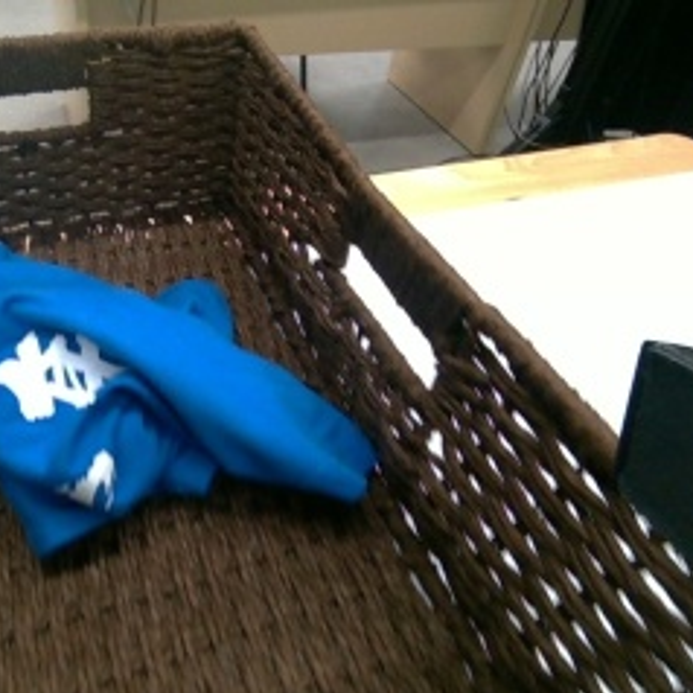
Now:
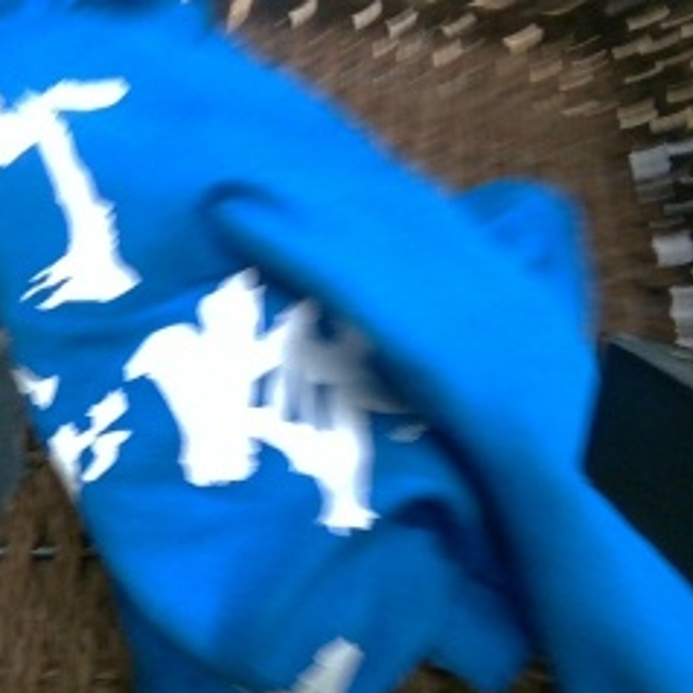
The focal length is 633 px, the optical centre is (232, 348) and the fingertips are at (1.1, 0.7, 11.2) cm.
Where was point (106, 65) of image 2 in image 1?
out of view
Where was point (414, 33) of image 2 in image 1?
[128, 230]
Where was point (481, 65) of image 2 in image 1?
[171, 233]
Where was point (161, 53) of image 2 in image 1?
out of view
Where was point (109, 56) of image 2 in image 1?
out of view
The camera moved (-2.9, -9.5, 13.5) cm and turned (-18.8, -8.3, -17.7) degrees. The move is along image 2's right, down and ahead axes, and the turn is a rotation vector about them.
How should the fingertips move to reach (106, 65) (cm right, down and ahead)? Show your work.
In image 1: out of view, so can't triangulate
Estimated depth: about 13.7 cm
Right of the camera = (x - centre x) * depth / focal length = (106 - 232) * 13.7 / 633 = -2.7 cm
Down from the camera = (y - centre y) * depth / focal length = (65 - 348) * 13.7 / 633 = -6.1 cm
From the fingertips = (right, down, depth) - fingertips = (-2.7, -6.1, 13.7) - (1.1, 0.7, 11.2) = (-3.8, -6.8, 2.5) cm
Between the fingers? no
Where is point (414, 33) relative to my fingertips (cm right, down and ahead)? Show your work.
In image 1: (128, 230)
Lens distortion: small
Without the rotation = (128, 230) rotated by (18.8, 8.3, 17.7) degrees = (293, -19)
Disparity in x = 293 - 414 = -121 px
Pixels from centre = 293 - 232 = 61 px
Depth = (focal length * move right - pixels from centre * move ahead) / disparity = (633 * (-2.9) - 61 * 13.5) / (-121) = (-1835.7 - 823.5) / (-121) = -2659.2 / (-121) = 22.0 cm
Right of the camera: about 6.4 cm
Down from the camera: about -11.1 cm
From the fingertips = (right, down, depth) - fingertips = (6.4, -11.1, 22.0) - (1.1, 0.7, 11.2) = (5.3, -11.8, 10.8) cm
Between the fingers? no
